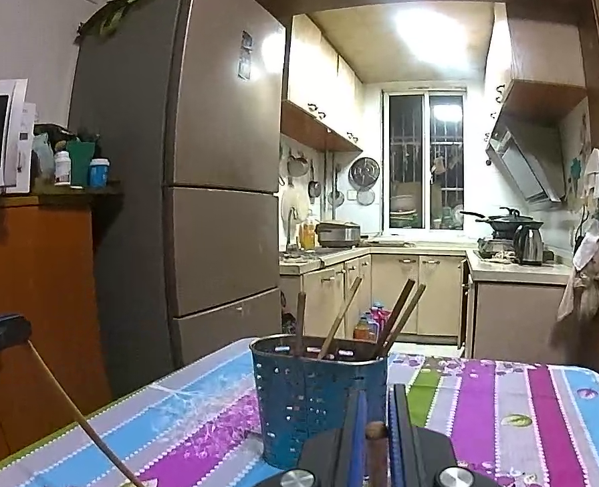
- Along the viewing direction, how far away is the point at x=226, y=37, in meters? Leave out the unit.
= 1.19
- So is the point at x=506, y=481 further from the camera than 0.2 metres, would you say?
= Yes.
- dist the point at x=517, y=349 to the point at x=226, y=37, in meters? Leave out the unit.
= 1.71
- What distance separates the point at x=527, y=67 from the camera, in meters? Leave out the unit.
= 1.53
